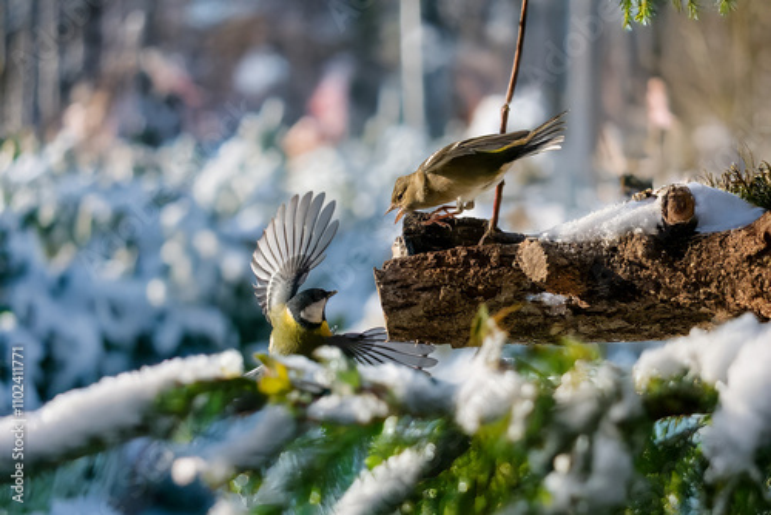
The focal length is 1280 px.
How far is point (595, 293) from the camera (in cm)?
87.3
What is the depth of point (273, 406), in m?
0.681
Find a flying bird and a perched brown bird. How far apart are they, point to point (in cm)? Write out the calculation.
Flying bird: pixel (310, 304), depth: about 99.8 cm
Perched brown bird: pixel (469, 170), depth: about 91.3 cm
Offset in the image plane: about 15.4 cm
Depth offset = 99.8 - 91.3 = 8.5 cm
Total distance = sqrt(offset in the image plane^2 + depth offset^2) = sqrt(15.4^2 + 8.5^2) = 17.6 cm
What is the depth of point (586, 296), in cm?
87.5
